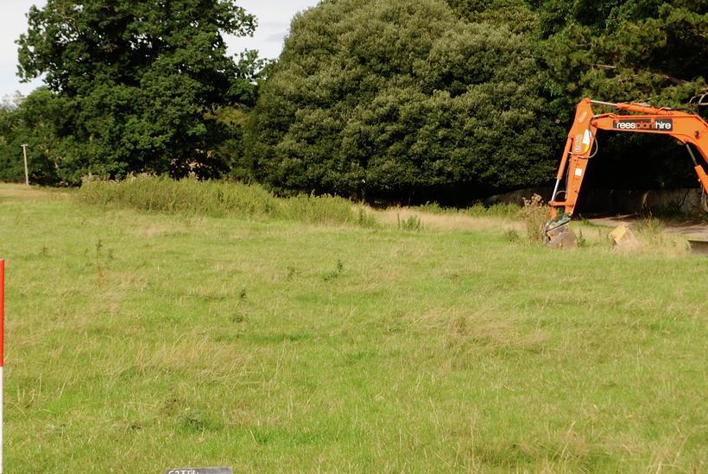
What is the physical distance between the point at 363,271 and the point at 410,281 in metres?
1.23

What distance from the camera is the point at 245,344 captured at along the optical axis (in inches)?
435

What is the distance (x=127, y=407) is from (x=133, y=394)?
508 millimetres

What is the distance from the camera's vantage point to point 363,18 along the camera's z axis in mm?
41751

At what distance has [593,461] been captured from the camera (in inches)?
292

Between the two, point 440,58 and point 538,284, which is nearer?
point 538,284

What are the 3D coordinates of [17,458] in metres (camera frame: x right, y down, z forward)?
(-2.45, 1.61, 6.94)

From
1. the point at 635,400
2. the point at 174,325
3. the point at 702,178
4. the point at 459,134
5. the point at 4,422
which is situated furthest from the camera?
the point at 459,134

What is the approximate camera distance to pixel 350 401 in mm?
8915

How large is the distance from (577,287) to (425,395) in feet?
23.9

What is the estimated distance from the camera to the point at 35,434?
755 cm

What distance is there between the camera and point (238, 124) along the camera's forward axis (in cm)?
4597

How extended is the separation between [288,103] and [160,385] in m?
33.2

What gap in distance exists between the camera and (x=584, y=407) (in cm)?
887

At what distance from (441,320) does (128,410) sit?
5287 millimetres

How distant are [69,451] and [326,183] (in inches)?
1408

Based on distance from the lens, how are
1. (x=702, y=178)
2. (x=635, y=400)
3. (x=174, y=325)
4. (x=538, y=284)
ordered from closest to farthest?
1. (x=635, y=400)
2. (x=174, y=325)
3. (x=538, y=284)
4. (x=702, y=178)

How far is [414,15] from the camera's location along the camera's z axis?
4192cm

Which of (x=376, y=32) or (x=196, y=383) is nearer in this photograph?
(x=196, y=383)

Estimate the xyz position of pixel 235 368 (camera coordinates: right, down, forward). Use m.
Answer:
(-1.23, 1.32, 9.91)

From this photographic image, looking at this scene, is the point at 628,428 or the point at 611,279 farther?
the point at 611,279

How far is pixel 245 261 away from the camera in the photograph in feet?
60.9

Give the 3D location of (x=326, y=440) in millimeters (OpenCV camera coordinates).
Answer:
(-240, 1571, 7756)
